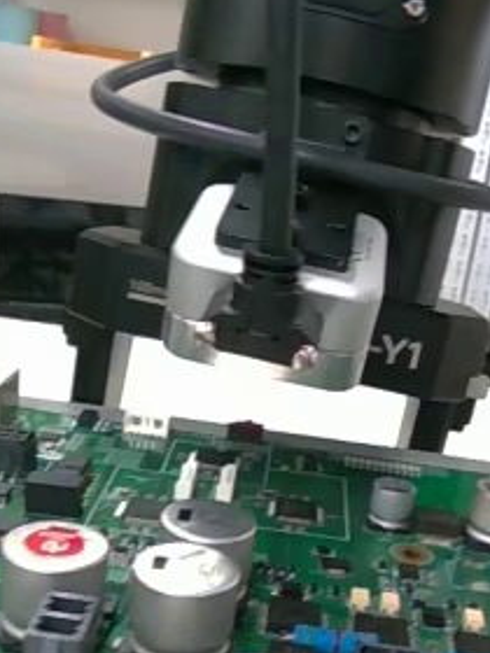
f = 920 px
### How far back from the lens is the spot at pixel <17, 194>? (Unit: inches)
It's roughly 71.9 in from the lens.

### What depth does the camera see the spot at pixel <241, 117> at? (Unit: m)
Roughly 0.246 m from the viewpoint.

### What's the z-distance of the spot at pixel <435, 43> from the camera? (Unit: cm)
It's about 23.9 cm away.

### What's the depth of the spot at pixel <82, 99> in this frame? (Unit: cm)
Around 184.1 cm.

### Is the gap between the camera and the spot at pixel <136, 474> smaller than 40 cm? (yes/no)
Yes.

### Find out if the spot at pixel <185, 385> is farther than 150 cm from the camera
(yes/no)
No.

